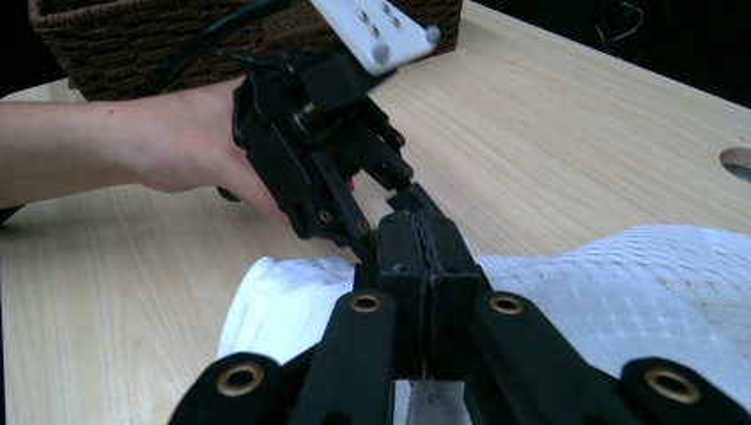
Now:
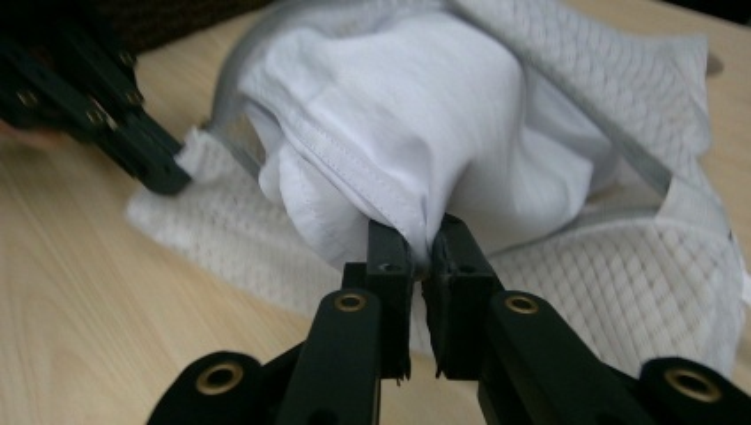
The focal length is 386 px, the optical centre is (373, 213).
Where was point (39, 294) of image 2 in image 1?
[144, 340]
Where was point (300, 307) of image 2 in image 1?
hidden
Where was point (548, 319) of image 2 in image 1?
on the gripper
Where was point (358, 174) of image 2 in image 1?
hidden
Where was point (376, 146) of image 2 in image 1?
hidden
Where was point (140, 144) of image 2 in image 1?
moved
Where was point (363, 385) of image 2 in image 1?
on the gripper
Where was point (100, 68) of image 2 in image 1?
moved
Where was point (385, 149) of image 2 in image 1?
hidden
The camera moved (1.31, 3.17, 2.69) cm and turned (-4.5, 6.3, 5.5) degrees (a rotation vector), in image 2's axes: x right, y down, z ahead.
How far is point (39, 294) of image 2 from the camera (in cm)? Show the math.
Same point in image 1: (144, 340)
Lens distortion: small
With the camera's turn undone = (144, 340) rotated by (4.5, -6.3, -5.5) degrees = (102, 339)
Parallax in x = 102 − 39 = 63 px
Pixels from centre = 102 − 373 = -271 px
Depth = (focal length × move right − pixels from centre × move ahead) ÷ parallax = (386 × 1.31 − (-271) × 2.69) ÷ 63 = (505.66 − (-728.99)) ÷ 63 = 1234.65 ÷ 63 = 19.6 cm
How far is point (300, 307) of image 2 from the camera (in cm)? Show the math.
Same point in image 1: hidden, so can't triangulate
Depth ≈ 18.5 cm
